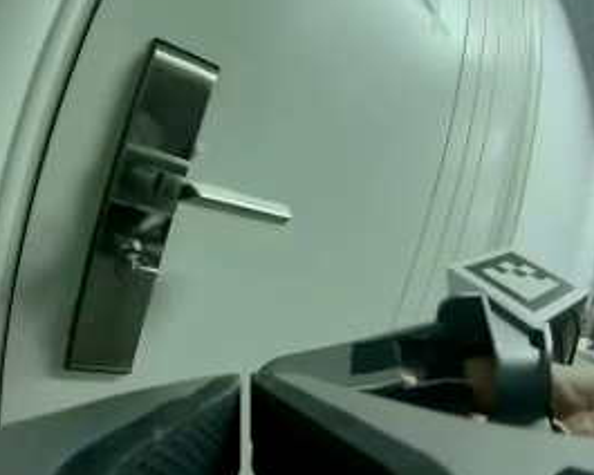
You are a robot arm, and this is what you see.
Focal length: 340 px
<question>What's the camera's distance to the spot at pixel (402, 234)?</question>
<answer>21.8 inches</answer>
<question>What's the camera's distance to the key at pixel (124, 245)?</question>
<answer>10.9 inches</answer>
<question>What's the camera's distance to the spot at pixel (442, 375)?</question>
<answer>6.6 inches</answer>
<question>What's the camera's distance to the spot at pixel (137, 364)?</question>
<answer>12.7 inches</answer>
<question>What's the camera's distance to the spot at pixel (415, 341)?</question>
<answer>6.8 inches</answer>
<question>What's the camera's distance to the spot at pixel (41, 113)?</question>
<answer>8.5 inches</answer>
